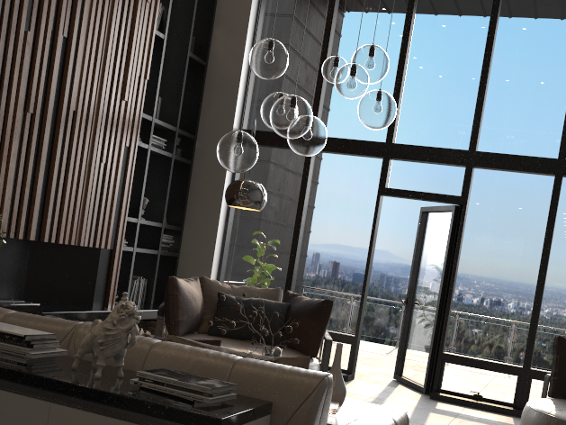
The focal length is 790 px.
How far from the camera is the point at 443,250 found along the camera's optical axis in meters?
8.27

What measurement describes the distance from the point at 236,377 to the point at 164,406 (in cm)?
43

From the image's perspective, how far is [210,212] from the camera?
28.7ft

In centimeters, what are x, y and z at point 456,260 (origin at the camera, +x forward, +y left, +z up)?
(795, -175, -49)

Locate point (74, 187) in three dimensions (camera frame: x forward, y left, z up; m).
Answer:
(6.59, 1.74, 0.20)

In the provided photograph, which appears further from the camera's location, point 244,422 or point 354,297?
point 354,297

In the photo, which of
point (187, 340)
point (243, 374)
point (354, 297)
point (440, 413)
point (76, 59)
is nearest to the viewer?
point (243, 374)

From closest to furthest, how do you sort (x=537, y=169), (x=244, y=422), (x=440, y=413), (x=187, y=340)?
(x=244, y=422), (x=187, y=340), (x=440, y=413), (x=537, y=169)

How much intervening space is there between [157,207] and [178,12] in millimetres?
2077

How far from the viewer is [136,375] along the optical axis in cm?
241

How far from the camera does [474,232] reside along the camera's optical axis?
26.3ft

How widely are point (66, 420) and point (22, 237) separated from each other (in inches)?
158

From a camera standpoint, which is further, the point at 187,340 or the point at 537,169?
the point at 537,169

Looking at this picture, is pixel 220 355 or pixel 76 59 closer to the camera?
pixel 220 355

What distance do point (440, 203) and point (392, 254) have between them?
2.23 metres

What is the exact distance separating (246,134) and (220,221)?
14.3 ft

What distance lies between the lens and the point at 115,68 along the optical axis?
699cm

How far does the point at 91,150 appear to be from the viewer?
679 centimetres

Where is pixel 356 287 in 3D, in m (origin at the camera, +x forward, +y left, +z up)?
(8.38, -0.79, -0.81)

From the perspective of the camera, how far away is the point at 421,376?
323 inches

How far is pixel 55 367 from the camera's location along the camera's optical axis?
254cm

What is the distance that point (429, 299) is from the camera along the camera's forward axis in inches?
329

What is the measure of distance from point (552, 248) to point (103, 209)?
432cm
